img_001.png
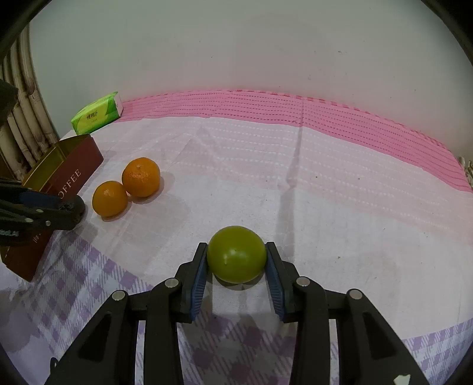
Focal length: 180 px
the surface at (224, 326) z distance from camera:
3.7 inches
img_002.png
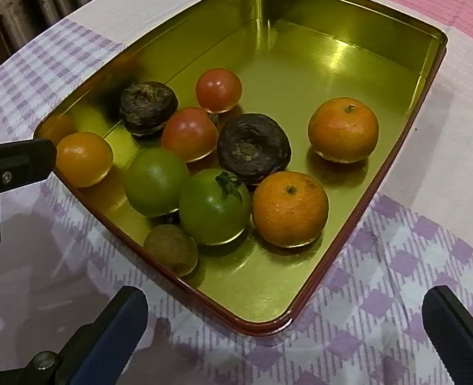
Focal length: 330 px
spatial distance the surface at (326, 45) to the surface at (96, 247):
9.1 inches
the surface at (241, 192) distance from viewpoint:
6.0 inches
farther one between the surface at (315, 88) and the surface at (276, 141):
the surface at (315, 88)
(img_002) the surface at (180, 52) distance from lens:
9.3 inches
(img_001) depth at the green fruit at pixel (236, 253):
3.8 inches
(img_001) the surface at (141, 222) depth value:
5.9 inches
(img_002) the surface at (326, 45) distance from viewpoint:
9.9 inches
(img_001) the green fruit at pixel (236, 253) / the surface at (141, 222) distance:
4.0 inches
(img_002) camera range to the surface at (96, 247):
7.1 inches
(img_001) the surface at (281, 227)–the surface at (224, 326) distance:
3.3 inches
